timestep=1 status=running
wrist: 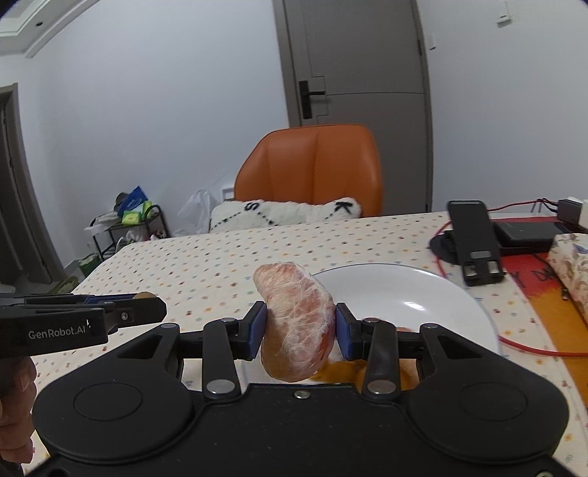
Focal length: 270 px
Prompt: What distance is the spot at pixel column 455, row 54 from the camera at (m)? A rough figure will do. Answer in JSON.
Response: {"estimate_m": 0.97}

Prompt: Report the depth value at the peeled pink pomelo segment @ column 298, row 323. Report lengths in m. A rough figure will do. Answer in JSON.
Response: {"estimate_m": 0.13}

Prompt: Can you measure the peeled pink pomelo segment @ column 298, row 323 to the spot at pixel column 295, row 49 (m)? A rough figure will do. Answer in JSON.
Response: {"estimate_m": 1.70}

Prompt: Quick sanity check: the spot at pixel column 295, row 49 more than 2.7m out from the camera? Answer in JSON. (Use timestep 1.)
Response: {"estimate": false}

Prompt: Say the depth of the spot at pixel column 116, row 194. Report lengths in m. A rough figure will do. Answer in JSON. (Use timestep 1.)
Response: {"estimate_m": 1.80}

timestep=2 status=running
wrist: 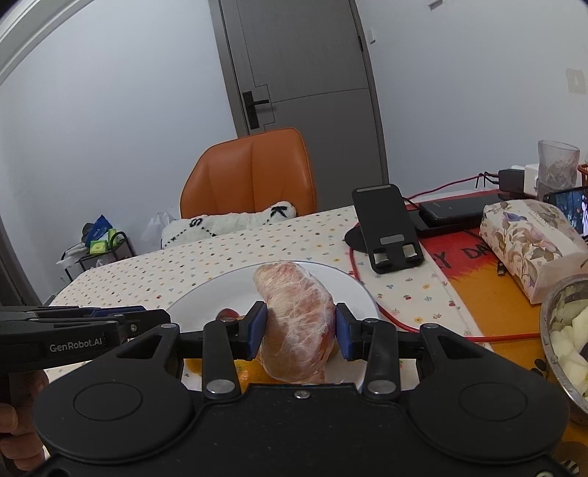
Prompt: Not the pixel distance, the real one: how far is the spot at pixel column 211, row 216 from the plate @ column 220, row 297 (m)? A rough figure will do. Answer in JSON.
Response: {"estimate_m": 0.55}

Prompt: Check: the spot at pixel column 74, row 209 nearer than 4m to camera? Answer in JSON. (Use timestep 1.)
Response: {"estimate": true}

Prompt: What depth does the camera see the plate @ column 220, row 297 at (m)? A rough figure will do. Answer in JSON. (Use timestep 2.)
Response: {"estimate_m": 0.28}

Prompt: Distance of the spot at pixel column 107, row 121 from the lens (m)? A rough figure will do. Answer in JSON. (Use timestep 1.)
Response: {"estimate_m": 1.53}

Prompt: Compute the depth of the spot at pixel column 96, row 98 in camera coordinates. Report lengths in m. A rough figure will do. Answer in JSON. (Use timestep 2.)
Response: {"estimate_m": 1.31}

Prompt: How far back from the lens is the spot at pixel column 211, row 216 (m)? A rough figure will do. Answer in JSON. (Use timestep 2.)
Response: {"estimate_m": 0.79}

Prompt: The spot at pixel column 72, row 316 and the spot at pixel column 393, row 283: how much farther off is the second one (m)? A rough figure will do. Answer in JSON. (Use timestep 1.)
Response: {"estimate_m": 0.18}

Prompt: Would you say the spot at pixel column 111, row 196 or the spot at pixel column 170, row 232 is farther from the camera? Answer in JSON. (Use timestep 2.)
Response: {"estimate": "spot at pixel column 111, row 196"}

